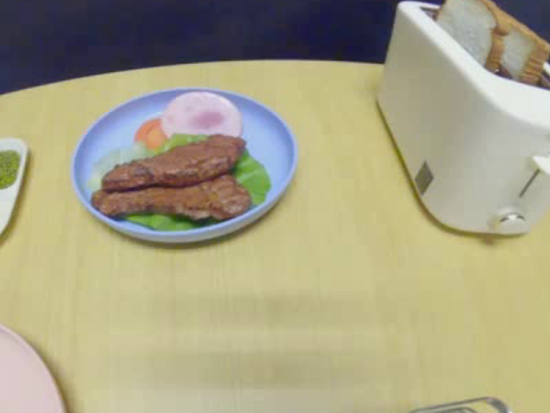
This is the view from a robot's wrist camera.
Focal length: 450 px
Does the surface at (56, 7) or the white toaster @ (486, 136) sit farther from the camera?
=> The surface at (56, 7).
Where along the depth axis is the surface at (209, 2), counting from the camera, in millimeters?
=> Looks like 584 millimeters.
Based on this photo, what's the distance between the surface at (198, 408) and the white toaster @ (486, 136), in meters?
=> It's about 0.307 meters.
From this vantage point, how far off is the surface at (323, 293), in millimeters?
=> 348 millimeters or so.
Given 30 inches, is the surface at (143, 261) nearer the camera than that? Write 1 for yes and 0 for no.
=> 1
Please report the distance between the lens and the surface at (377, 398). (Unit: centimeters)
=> Its depth is about 29.2 centimeters.
